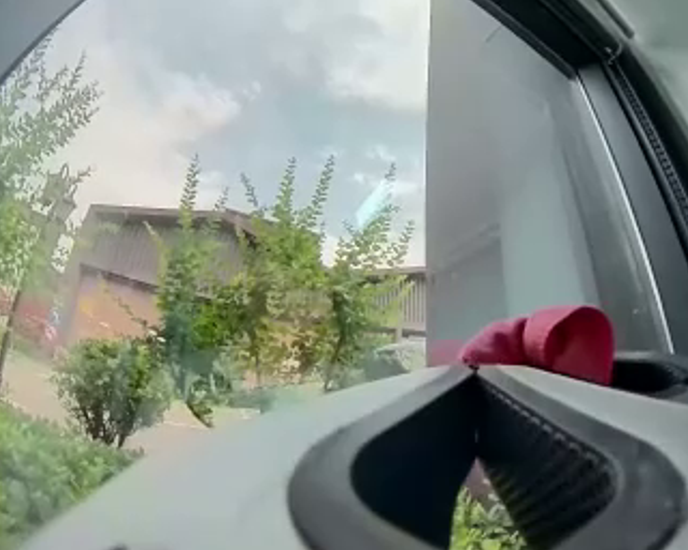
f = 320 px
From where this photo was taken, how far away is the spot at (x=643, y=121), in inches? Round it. 13
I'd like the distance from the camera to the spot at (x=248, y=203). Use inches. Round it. 91
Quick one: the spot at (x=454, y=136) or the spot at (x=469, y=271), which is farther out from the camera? spot at (x=454, y=136)
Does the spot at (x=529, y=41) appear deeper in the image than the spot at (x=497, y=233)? Nope.
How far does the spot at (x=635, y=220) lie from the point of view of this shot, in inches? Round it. 13
